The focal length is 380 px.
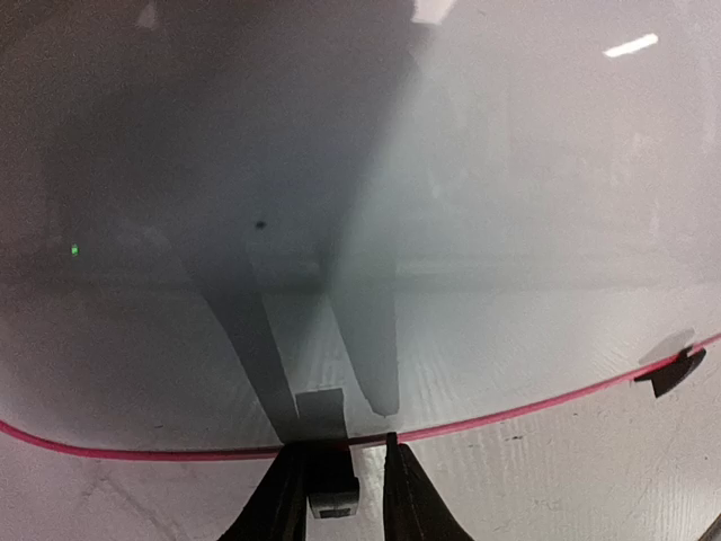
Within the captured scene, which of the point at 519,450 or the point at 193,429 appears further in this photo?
the point at 519,450

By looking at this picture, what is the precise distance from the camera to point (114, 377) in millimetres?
95

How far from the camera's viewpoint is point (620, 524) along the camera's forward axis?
13.8cm

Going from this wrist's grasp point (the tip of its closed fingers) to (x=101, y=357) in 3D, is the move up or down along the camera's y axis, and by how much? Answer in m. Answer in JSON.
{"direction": "up", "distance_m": 0.025}

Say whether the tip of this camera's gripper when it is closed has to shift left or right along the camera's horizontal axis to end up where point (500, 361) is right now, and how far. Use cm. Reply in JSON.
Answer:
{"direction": "right", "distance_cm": 4.9}

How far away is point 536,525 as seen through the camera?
12.9 cm

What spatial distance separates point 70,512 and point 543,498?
0.634 feet

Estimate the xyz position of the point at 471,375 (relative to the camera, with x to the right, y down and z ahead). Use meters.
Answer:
(0.039, 0.037, 0.118)

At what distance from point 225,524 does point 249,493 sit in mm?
17

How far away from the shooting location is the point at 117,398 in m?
0.10

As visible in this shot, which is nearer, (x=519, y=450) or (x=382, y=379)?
(x=382, y=379)

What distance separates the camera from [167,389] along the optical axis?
9.8cm

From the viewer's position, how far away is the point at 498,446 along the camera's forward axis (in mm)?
131

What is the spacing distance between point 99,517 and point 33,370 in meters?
0.06

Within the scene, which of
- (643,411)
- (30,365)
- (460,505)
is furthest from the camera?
(643,411)

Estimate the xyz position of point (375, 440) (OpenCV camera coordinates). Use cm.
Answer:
(0.8, 5.8, 11.7)

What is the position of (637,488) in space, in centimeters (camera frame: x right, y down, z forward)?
(15.5, 12.2, 14.2)

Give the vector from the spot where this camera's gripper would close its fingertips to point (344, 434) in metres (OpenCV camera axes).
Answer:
(-0.003, 0.003, 0.021)

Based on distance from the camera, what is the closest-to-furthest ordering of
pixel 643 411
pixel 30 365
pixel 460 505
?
pixel 30 365, pixel 460 505, pixel 643 411

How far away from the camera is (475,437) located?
0.13 meters

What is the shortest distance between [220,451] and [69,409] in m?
0.05

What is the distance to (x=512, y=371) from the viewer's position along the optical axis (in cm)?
12.2

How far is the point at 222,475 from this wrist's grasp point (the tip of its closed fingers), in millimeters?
50

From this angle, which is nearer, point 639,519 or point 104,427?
point 104,427

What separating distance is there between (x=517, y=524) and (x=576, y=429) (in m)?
0.05

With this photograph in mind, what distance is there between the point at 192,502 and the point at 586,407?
164 mm

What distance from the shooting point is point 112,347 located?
9.3 cm
